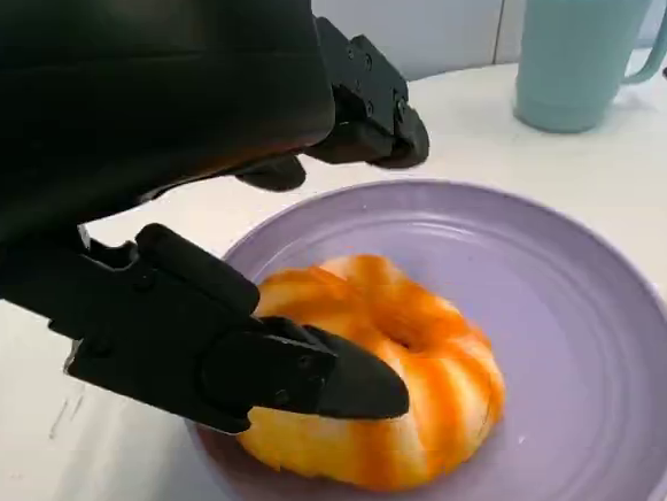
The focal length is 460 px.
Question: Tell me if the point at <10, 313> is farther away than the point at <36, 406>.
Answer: yes

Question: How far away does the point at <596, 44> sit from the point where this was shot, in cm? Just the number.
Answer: 29.2

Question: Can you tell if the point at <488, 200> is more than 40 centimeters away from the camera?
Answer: no

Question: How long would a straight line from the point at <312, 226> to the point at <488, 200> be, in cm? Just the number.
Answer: 9.8

